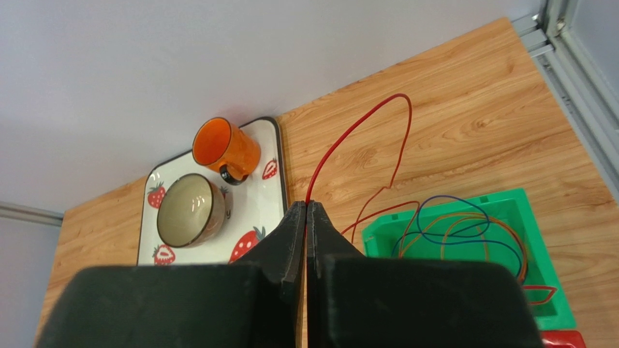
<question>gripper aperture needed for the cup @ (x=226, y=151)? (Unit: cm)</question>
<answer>8.0 centimetres</answer>
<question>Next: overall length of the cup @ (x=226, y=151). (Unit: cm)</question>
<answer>11.7 centimetres</answer>
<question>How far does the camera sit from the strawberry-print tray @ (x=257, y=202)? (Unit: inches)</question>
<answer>21.2 inches</answer>
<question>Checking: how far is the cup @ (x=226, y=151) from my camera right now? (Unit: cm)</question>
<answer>49.4 centimetres</answer>
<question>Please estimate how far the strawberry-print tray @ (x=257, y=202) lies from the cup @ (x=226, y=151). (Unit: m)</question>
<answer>0.104 metres</answer>
